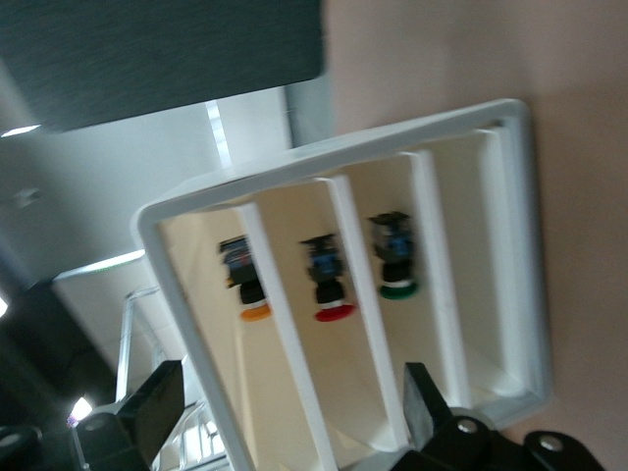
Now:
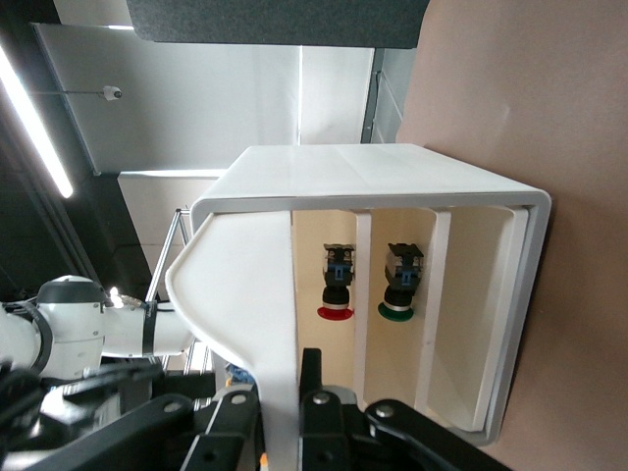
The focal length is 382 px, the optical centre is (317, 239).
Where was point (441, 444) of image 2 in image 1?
on the gripper
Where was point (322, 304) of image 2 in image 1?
[318, 308]
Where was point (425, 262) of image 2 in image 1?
[414, 221]
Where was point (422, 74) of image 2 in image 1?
[341, 65]
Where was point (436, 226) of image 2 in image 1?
[418, 167]
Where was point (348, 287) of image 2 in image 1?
[340, 278]
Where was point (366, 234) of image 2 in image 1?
[347, 199]
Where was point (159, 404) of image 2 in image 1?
on the gripper
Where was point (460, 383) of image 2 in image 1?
[491, 346]
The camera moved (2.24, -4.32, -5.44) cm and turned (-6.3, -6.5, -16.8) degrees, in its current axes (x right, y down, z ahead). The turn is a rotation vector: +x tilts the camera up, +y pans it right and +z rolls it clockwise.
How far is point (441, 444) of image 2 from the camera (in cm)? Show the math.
In image 1: it moves with the camera, so can't triangulate
Depth by eye ≈ 9.6 cm
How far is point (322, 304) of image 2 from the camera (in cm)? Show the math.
In image 1: (318, 308)
Lens distortion: small
With the camera's turn undone = (318, 308) rotated by (6.3, 6.5, 16.8) degrees = (347, 270)
Shift in y = 270 - 304 = -34 px
Pixels from centre = 270 - 239 = 31 px
Depth = (focal length × move down - pixels from centre × move ahead) / shift = (382 × (-4.32) - 31 × (-5.44)) / (-34) = (-1650.24 - (-168.64)) / (-34) = -1481.6 / (-34) = 43.6 cm
